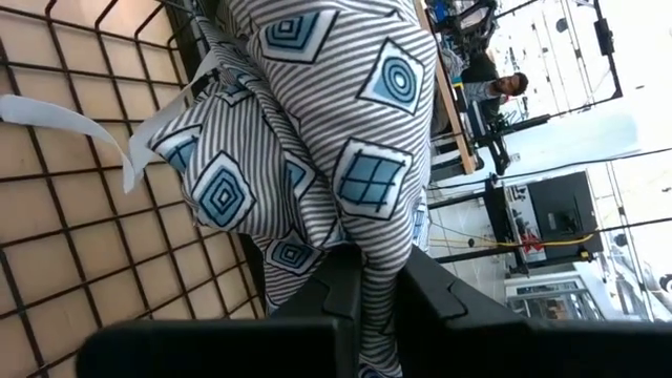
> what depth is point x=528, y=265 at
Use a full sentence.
In this image, the depth of point x=528, y=265 is roughly 212.0 cm.
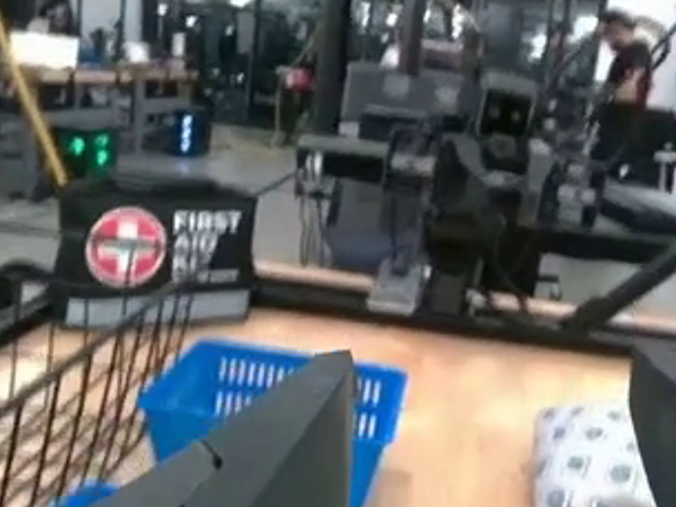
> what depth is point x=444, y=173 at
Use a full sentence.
In this image, the depth of point x=444, y=173 is roughly 56.3 cm.
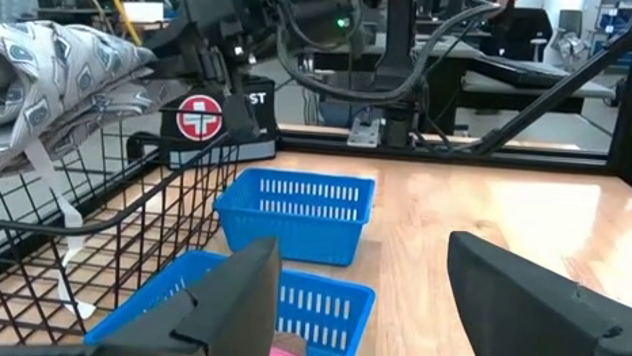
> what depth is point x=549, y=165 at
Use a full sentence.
In this image, the depth of point x=549, y=165 is roughly 69.3 cm.
